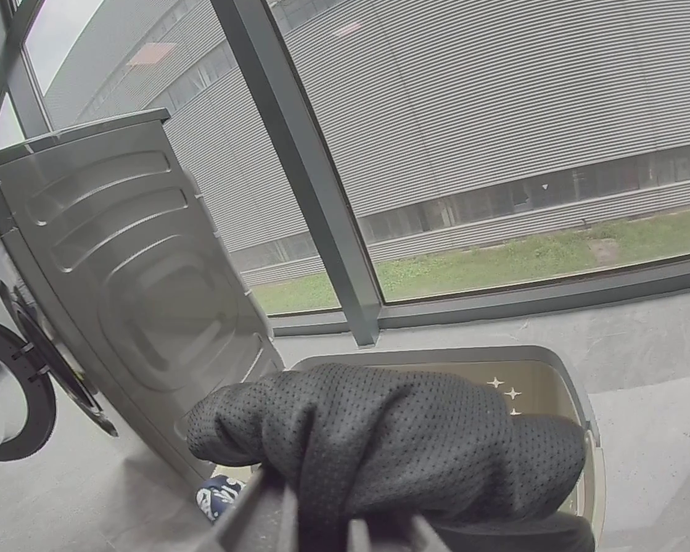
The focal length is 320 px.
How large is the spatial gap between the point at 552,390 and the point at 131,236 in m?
0.66

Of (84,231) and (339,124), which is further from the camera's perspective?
(339,124)

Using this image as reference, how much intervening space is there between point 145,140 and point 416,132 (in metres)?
0.66

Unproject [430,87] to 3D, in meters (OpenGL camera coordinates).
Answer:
(0.228, 0.480, -0.741)

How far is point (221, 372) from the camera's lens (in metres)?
0.63

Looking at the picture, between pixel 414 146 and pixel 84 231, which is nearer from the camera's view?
pixel 84 231

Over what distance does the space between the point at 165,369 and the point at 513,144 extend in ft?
3.10

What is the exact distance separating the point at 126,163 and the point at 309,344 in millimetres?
859

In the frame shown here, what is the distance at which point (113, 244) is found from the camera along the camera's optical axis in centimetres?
45.5

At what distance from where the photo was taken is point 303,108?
0.82m

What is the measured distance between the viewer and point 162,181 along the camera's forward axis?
55.5 cm

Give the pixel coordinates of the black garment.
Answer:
(393,443)

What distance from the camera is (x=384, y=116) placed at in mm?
815

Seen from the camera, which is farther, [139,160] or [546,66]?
[546,66]

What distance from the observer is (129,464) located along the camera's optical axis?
0.81 m

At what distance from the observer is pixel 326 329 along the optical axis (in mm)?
1174

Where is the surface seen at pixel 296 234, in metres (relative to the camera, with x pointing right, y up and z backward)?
(-0.164, 0.143, -1.070)

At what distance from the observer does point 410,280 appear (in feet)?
3.45
